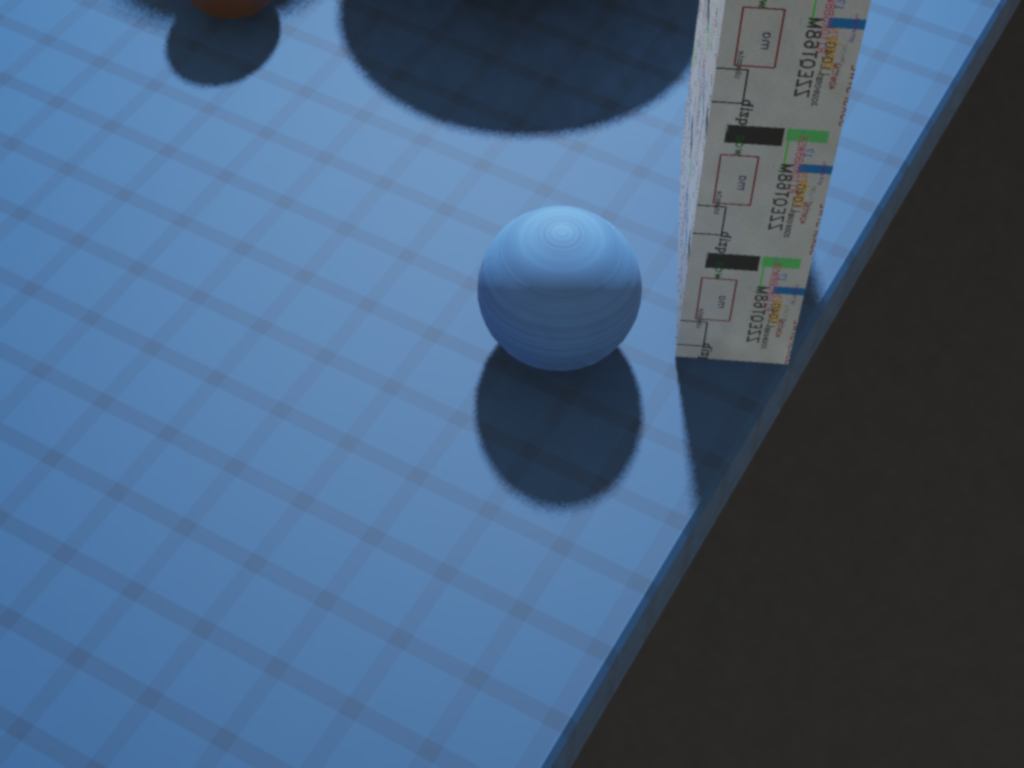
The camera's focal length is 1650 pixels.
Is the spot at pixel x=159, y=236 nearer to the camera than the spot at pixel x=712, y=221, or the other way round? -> spot at pixel x=712, y=221
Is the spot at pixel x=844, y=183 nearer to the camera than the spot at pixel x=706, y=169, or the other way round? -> spot at pixel x=706, y=169
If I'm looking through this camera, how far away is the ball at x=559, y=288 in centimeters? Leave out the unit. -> 51
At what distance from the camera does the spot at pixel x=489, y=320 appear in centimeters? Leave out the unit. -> 52
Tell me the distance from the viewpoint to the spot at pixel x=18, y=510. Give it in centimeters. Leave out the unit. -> 51
